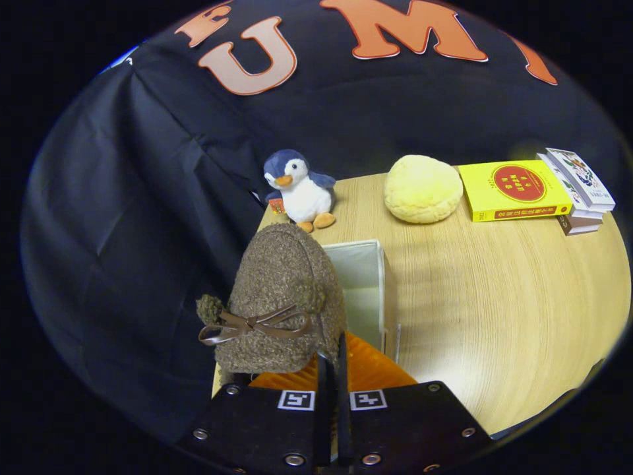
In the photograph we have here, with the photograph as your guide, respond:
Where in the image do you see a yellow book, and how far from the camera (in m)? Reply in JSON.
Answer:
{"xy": [514, 190], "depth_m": 0.310}

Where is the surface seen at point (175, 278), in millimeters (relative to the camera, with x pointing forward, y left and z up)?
(652, 513, -159)

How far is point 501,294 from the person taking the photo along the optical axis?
26.2 cm

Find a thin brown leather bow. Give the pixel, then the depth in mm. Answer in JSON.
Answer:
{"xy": [248, 324], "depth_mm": 112}

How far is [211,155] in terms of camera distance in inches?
29.09

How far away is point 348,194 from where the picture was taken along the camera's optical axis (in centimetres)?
57.5

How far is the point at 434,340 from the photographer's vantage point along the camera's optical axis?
277 mm

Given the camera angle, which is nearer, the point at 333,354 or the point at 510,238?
the point at 333,354

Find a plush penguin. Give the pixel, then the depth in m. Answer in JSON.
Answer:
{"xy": [299, 190], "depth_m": 0.483}

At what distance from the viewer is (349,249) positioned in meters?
0.264

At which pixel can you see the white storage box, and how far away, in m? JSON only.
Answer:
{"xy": [361, 284], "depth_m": 0.342}

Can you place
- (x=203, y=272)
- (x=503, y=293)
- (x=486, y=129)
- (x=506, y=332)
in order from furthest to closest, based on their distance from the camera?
1. (x=203, y=272)
2. (x=486, y=129)
3. (x=503, y=293)
4. (x=506, y=332)

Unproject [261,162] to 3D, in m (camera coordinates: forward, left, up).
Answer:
(0.819, 0.229, 0.350)

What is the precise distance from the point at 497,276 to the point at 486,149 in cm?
43.9

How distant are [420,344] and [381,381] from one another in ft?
0.916

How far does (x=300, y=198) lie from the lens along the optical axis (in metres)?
0.492

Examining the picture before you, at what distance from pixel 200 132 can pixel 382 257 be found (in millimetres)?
847

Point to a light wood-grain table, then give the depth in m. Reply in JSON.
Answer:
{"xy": [499, 310], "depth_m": 0.248}

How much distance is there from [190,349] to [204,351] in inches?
2.50

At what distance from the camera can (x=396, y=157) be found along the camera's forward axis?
59.2 cm

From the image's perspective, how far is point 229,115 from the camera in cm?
61.1

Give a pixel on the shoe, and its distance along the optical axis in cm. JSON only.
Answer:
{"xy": [281, 300], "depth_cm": 12.2}

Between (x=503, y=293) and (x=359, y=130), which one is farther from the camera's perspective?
(x=359, y=130)
